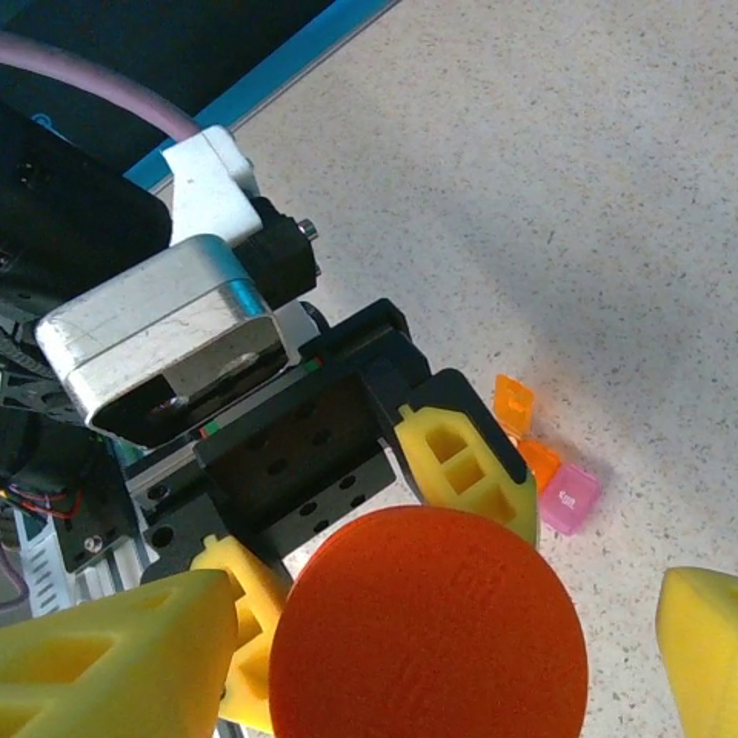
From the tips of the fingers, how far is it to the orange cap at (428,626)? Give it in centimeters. 0.5cm, roughly.
